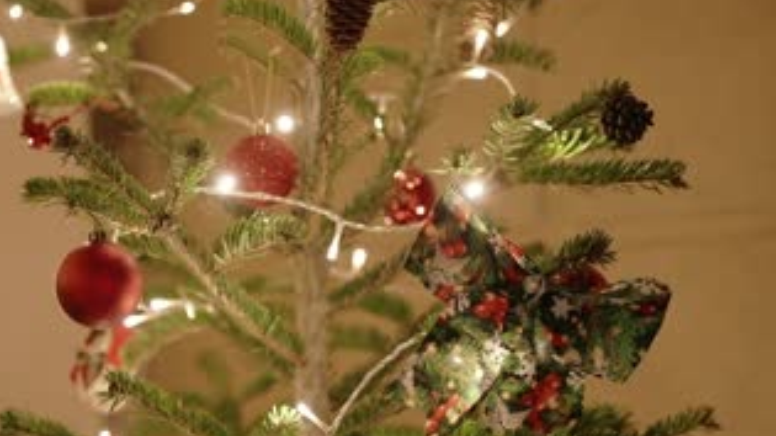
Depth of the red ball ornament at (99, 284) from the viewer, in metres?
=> 1.25
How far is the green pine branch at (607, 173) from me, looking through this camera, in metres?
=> 1.22
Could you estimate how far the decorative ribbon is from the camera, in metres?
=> 1.15
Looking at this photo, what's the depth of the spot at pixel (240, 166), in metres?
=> 1.33
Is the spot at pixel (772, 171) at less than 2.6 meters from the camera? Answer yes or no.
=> Yes
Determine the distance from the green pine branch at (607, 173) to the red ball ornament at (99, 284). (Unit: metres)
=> 0.37
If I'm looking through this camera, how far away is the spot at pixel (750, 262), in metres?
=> 1.67
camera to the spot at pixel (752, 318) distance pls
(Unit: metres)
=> 1.67
